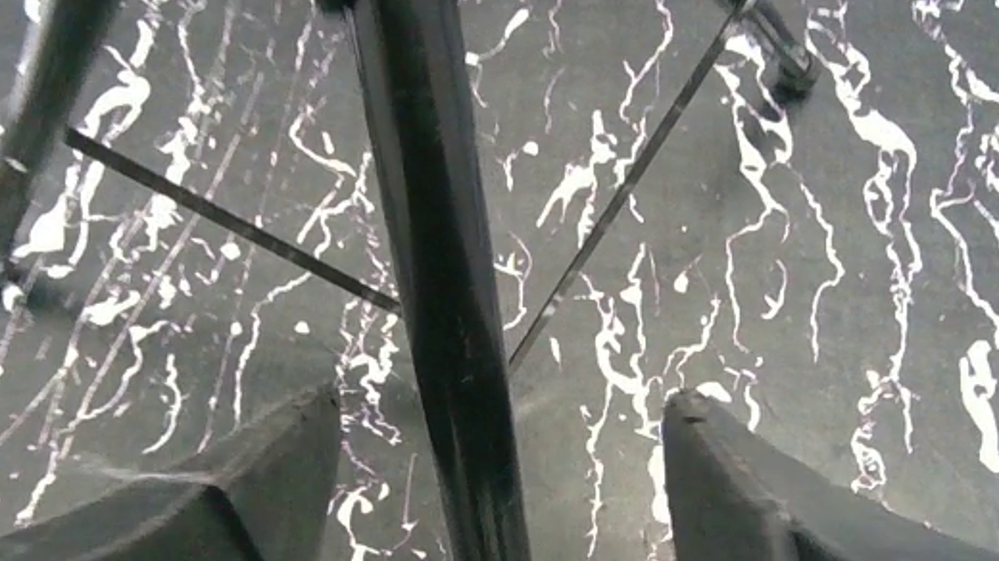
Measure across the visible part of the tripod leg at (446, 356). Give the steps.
Physical size: about 1.2 cm
Edge pixels: (416, 361), (501, 348)
Size in the image = sqrt((501 - 416)^2 + (361 - 348)^2) = 86 px
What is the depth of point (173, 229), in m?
0.35
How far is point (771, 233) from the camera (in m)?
0.36
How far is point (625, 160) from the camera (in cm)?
37.0
